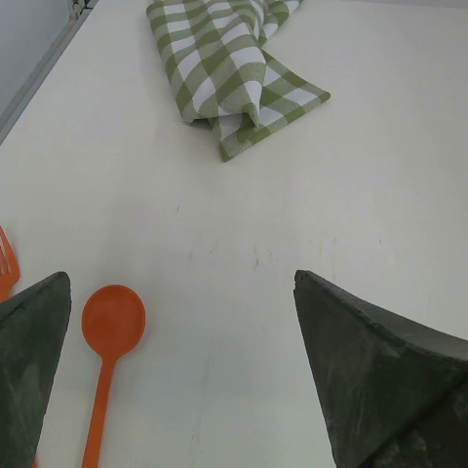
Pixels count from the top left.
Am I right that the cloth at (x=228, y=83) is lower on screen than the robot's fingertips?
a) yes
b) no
b

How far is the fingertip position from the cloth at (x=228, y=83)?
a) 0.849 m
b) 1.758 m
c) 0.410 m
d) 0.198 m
d

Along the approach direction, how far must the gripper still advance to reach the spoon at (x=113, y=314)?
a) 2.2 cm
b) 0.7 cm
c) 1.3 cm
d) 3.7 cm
d

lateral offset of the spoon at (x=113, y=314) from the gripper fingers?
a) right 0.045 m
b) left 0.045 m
b

